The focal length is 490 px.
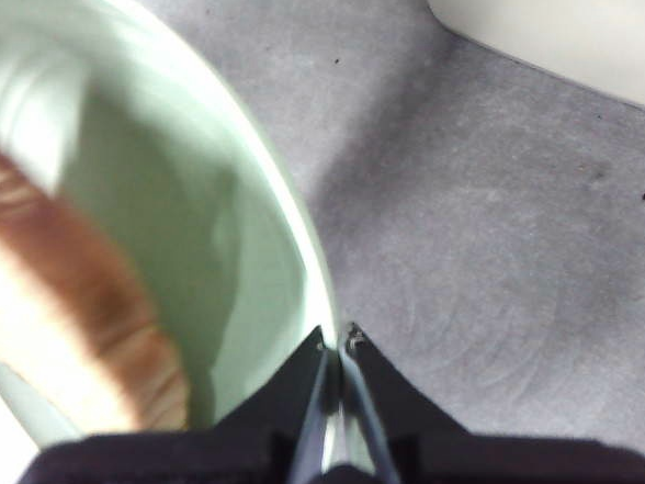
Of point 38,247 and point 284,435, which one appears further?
point 38,247

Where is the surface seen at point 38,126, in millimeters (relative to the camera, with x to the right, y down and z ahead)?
(-98, -40, 175)

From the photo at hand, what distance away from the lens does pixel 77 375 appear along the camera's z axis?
0.165 m

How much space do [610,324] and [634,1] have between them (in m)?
0.149

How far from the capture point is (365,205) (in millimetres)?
318

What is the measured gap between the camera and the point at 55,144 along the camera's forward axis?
0.579 ft

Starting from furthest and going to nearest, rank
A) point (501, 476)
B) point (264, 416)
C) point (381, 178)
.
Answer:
point (381, 178)
point (264, 416)
point (501, 476)

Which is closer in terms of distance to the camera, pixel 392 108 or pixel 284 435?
pixel 284 435

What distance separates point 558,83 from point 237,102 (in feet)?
0.740

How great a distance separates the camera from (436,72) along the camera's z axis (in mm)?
316

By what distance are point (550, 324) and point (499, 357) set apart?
31 mm

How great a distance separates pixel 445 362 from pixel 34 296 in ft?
0.665

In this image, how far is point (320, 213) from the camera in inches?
13.08

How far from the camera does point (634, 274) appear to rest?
245 millimetres

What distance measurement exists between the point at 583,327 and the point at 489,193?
3.42 inches

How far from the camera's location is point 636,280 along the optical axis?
0.801ft

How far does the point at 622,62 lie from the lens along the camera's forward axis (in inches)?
8.62

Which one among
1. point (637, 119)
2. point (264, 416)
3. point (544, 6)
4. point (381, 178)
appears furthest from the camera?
point (381, 178)

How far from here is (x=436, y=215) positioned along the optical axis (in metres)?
0.295

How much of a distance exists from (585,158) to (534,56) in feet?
0.202

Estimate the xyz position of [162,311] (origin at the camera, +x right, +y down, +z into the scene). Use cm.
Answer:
(-5.8, 2.5, 18.2)

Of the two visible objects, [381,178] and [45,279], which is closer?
[45,279]

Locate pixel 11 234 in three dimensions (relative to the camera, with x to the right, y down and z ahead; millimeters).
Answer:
(-101, -2, 164)
